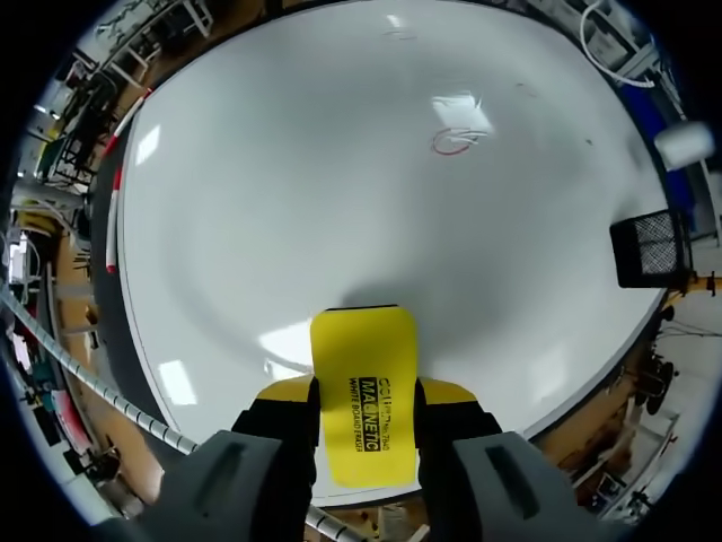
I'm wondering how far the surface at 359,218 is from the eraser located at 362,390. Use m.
0.106 m
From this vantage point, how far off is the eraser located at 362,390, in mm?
94 mm
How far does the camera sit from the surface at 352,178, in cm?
15.5 cm
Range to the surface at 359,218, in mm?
155 mm
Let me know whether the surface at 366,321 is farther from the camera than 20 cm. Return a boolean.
False
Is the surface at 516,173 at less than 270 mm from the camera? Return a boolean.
True
